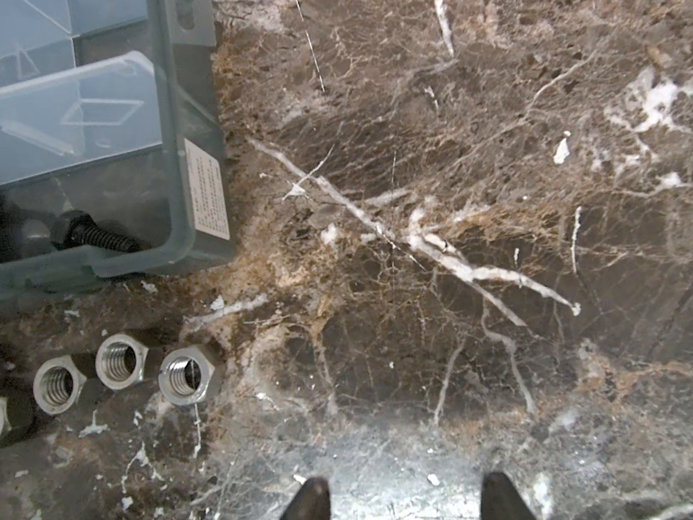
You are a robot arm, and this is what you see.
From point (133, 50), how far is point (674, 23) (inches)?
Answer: Around 10.4 in.
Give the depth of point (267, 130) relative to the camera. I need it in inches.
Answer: Around 8.0 in.
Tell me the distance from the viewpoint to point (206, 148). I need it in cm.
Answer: Around 18.2 cm.
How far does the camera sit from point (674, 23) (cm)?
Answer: Around 16.3 cm.
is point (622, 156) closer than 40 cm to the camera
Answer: Yes.
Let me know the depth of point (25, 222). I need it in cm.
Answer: Around 22.8 cm.
